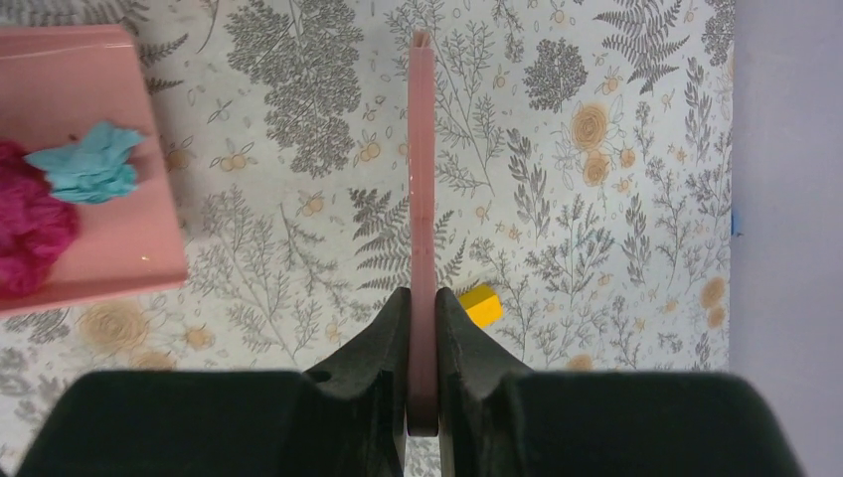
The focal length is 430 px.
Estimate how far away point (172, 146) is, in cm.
27.9
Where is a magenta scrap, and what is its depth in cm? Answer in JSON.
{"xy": [31, 224], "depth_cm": 23.3}
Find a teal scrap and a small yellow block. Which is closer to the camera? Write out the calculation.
Teal scrap: pixel (90, 164), depth: about 23.5 cm
Small yellow block: pixel (482, 305), depth: about 37.3 cm
Depths: 23.5 < 37.3
Closer to the camera: teal scrap
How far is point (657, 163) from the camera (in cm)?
42.8
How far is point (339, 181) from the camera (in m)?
0.324
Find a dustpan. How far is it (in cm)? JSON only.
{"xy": [119, 239], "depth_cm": 26.6}
